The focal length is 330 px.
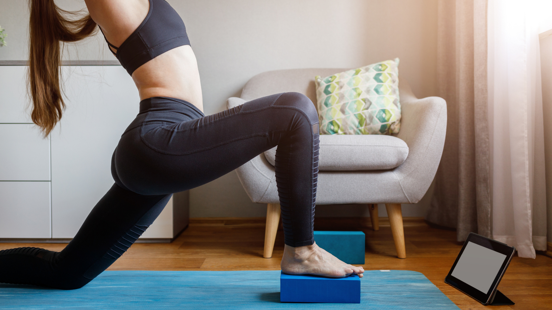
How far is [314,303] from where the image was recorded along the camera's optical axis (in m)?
0.88

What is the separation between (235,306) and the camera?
872 mm

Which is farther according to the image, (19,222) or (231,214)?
(231,214)

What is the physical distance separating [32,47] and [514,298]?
1.55 metres

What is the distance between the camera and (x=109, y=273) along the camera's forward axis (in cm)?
116

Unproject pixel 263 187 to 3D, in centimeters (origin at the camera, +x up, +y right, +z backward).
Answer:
(-13, -5, -136)

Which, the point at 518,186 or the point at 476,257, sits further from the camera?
the point at 518,186

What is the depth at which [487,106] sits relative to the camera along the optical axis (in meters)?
1.48

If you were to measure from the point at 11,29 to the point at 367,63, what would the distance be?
7.37 feet

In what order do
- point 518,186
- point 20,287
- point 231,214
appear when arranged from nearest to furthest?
1. point 20,287
2. point 518,186
3. point 231,214

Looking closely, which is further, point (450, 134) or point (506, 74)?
point (450, 134)

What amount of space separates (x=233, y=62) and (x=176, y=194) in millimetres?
928

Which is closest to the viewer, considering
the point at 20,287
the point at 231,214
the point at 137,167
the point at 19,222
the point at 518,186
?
the point at 137,167

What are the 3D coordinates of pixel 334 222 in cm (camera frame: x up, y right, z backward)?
(-41, 36, -203)

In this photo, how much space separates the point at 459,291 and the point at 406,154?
1.75 ft

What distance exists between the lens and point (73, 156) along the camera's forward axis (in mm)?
1598

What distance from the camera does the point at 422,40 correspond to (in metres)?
2.12

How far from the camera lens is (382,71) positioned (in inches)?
67.6

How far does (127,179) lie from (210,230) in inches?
47.5

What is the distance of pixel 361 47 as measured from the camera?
2.12 meters

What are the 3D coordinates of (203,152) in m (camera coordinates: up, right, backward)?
(0.01, -0.16, -0.73)

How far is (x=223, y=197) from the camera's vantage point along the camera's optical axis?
2.08 metres

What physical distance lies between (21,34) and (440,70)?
2.56m
